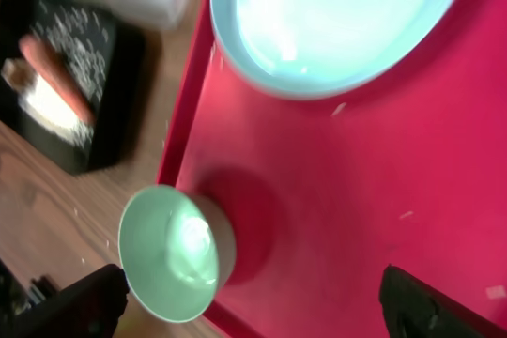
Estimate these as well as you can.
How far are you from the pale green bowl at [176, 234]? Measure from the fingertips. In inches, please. 9 in.
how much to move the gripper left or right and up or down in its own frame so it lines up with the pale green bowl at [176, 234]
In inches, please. Left by 3 in, down by 5 in.
